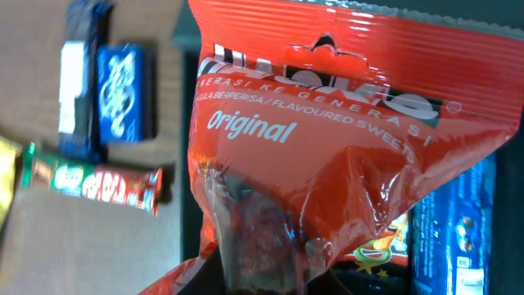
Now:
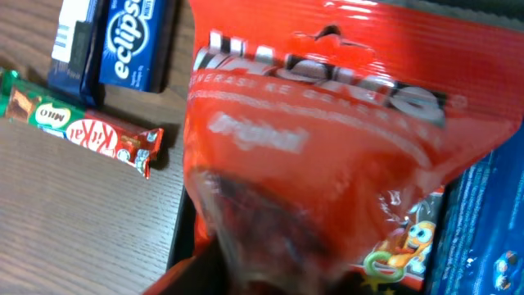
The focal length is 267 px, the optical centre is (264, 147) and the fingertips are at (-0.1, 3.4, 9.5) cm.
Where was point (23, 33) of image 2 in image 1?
[33, 113]
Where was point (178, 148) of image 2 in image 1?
[178, 183]
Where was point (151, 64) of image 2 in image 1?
[140, 117]
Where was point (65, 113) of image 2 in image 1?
[78, 173]
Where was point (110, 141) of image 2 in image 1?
[120, 188]
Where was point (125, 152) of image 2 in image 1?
[134, 195]
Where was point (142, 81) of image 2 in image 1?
[137, 132]
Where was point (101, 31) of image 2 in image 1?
[95, 100]
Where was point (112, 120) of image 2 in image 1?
[118, 170]
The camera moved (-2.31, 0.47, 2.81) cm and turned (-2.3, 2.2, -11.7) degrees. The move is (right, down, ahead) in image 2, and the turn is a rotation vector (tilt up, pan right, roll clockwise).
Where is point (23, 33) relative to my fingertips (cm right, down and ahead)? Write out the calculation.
Match in image 1: (33, 113)
Lens distortion: small
With the camera's turn undone = (33, 113) rotated by (2.3, -2.2, 11.7) degrees = (26, 51)
Disparity in y = 51 - 33 = 18 px
Pixels from centre = 51 - 147 = -96 px
Depth = (focal length · move down - pixels from centre · move ahead) / disparity = (267 · 0.47 - (-96) · 2.81) / 18 = (125.49 - (-269.76)) / 18 = 395.25 / 18 = 22.0 cm
Right of the camera ≈ -20.1 cm
Down from the camera ≈ -9.5 cm
Offset = (right, down, depth) - fingertips = (-20.1, -9.5, 22.0) - (-0.1, 3.4, 9.5) = (-20.0, -12.9, 12.5) cm
Between the fingers? no
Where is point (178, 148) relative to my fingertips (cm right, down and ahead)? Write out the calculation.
Match in image 1: (178, 183)
Lens distortion: small
With the camera's turn undone = (178, 183) rotated by (2.3, -2.2, 11.7) degrees = (162, 153)
Disparity in x = 162 - 178 = -16 px
Pixels from centre = 162 - 264 = -102 px
Depth = (focal length · move right - pixels from centre · move ahead) / disparity = (267 · (-2.31) - (-102) · 2.81) / (-16) = (-616.77 - (-286.62)) / (-16) = -330.15 / (-16) = 20.6 cm
Right of the camera = (x - centre x) · depth / focal length = (178 - 264) · 20.6 / 267 = -6.6 cm
Down from the camera = (y - centre y) · depth / focal length = (148 - 147) · 20.6 / 267 = 0.1 cm
Offset = (right, down, depth) - fingertips = (-6.6, 0.1, 20.6) - (-0.1, 3.4, 9.5) = (-6.5, -3.3, 11.1) cm
Between the fingers? no
